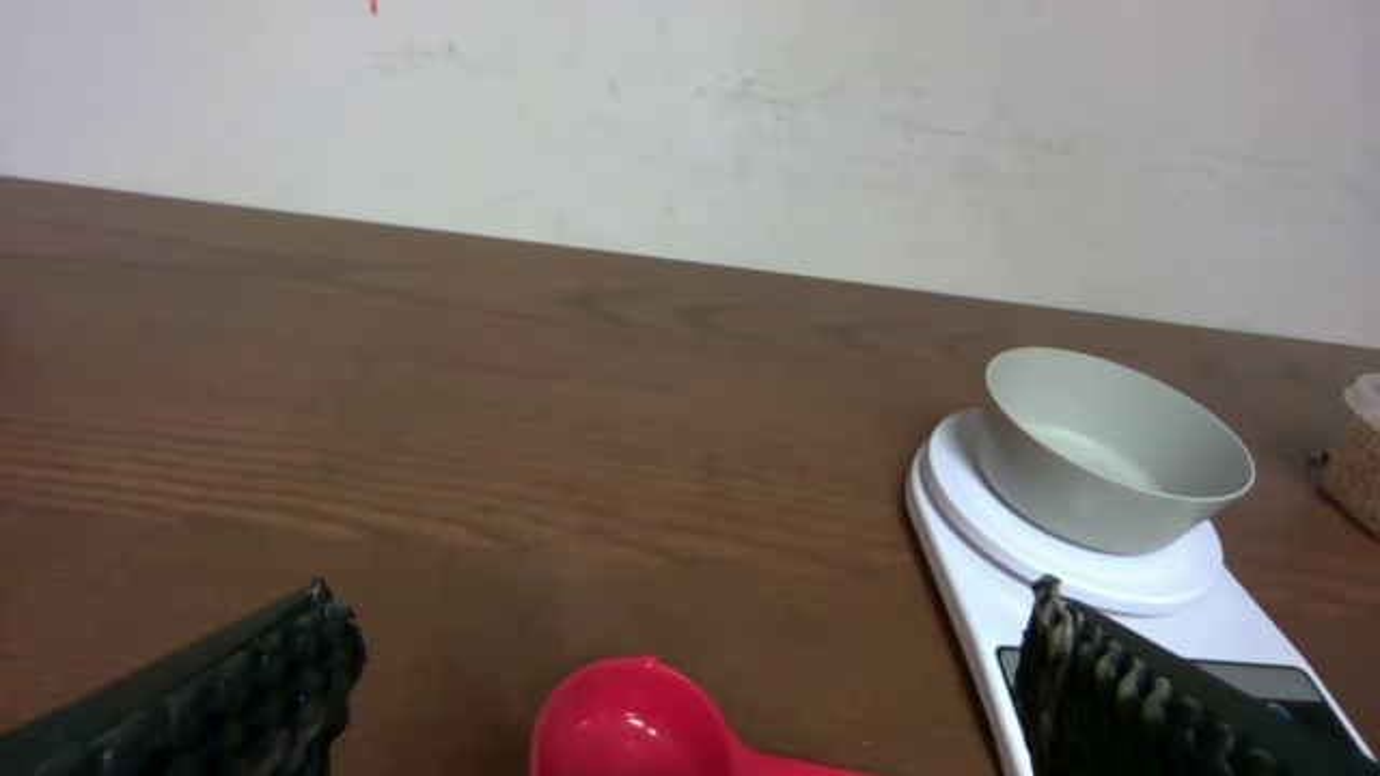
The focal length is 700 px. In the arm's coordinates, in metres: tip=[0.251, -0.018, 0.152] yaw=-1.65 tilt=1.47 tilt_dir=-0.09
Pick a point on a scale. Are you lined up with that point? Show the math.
Scale: at (1171, 593)
Where the gripper would land, going straight down: below the image
Gap right in the image ~ 0.228 m
Gap up in the image ~ 0.147 m
Image right, in the arm's axes = (cos(yaw), sin(yaw)) = (cos(-1.65), sin(-1.65)) = (-0.079, -0.997)
Image up, in the arm's axes = (-sin(yaw), cos(yaw)) = (0.997, -0.079)
Move = gap right * image right + gap up * image up = 0.228 * (-0.079, -0.997) + 0.147 * (0.997, -0.079) = (0.129, -0.239) m
Goal = tip + move = (0.251, -0.018) + (0.129, -0.239) = (0.380, -0.257) m
Length of the move = sqrt(0.129**2 + (-0.239)**2) = 0.272 m
Lined up (within 0.02 m)? 0.272 >= 0.02, so no
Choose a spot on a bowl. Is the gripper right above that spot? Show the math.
Bowl: at (1171, 473)
Where the gripper would land, going straight down: below the image
Gap right in the image ~ 0.253 m
Gap up in the image ~ 0.208 m
Image right, in the arm's axes = (cos(yaw), sin(yaw)) = (cos(-1.65), sin(-1.65)) = (-0.079, -0.997)
Image up, in the arm's axes = (-sin(yaw), cos(yaw)) = (0.997, -0.079)
Move = gap right * image right + gap up * image up = 0.253 * (-0.079, -0.997) + 0.208 * (0.997, -0.079) = (0.187, -0.269) m
Goal = tip + move = (0.251, -0.018) + (0.187, -0.269) = (0.438, -0.287) m
Length of the move = sqrt(0.187**2 + (-0.269)**2) = 0.328 m
Lined up (within 0.02 m)? 0.328 >= 0.02, so no
